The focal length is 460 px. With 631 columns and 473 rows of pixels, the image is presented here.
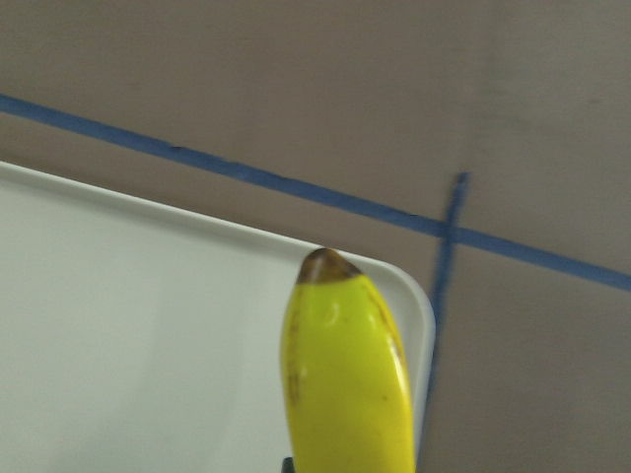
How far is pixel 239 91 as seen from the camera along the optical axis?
0.938 ft

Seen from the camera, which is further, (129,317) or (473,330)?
(473,330)

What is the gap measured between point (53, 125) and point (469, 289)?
0.270 m

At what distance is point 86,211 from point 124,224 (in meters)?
0.023

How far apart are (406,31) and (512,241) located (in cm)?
15.6

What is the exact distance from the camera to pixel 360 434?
0.111 meters

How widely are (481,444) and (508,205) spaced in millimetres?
150

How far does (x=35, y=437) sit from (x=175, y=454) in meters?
0.075

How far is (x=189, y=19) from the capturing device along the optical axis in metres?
0.287

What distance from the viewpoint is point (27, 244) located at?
0.256 metres

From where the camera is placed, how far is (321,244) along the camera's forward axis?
28.0 cm

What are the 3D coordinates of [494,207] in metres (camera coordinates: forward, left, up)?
(0.298, -0.116, 0.021)

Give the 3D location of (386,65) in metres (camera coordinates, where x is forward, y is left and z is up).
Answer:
(0.301, -0.047, 0.114)

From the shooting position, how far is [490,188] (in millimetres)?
299

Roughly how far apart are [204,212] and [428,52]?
0.595ft

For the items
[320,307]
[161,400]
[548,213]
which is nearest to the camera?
[320,307]

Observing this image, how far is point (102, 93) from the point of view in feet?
0.901

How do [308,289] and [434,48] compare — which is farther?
[434,48]

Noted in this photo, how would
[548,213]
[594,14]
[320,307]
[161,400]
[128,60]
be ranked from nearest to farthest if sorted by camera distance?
[320,307], [161,400], [128,60], [548,213], [594,14]

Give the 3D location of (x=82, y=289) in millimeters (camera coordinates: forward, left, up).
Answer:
(258, 131, -28)

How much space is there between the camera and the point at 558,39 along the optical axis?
321 mm

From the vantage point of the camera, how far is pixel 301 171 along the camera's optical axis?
28.4 cm

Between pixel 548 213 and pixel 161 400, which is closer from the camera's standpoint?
pixel 161 400
